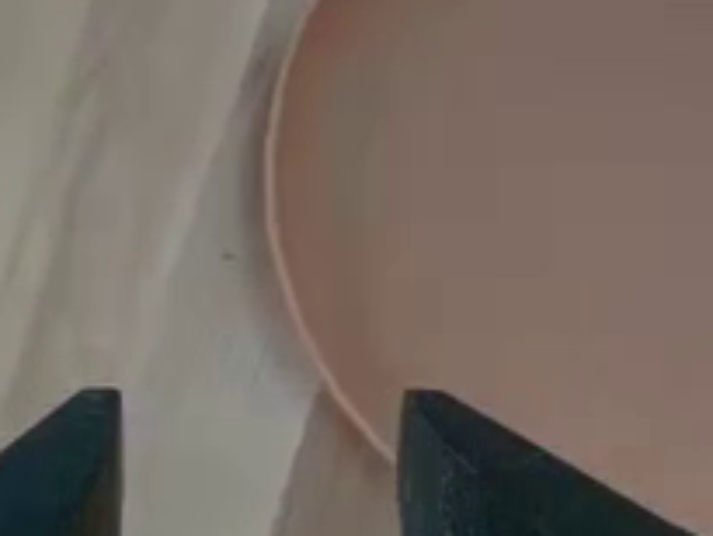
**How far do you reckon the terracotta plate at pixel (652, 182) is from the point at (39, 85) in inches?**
Looks like 6.3 inches.

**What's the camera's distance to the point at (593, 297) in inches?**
It's roughly 11.8 inches from the lens.

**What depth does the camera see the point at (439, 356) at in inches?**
Around 11.4 inches.

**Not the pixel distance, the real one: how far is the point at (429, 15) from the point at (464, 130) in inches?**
Approximately 1.3 inches.

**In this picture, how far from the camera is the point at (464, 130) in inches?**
Around 11.9 inches.

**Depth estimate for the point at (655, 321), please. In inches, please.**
That's 11.9 inches.

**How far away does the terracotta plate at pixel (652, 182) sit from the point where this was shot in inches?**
It's about 12.1 inches away.

